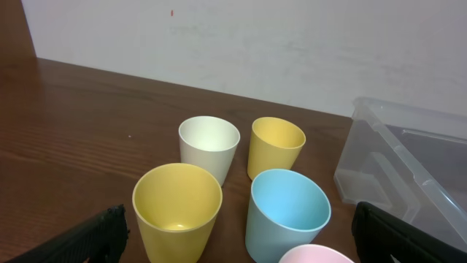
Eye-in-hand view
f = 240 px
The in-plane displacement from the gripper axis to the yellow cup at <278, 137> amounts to 6.6 centimeters right and 9.3 centimeters down.
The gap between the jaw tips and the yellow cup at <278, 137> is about 27.3 centimeters.
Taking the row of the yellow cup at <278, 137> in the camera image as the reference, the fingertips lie below it.
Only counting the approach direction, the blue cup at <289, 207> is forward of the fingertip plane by 13.5 centimeters.
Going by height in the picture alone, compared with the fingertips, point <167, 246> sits lower.
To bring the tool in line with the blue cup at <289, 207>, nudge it right.
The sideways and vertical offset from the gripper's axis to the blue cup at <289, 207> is 6.3 centimeters right and 12.5 centimeters down.
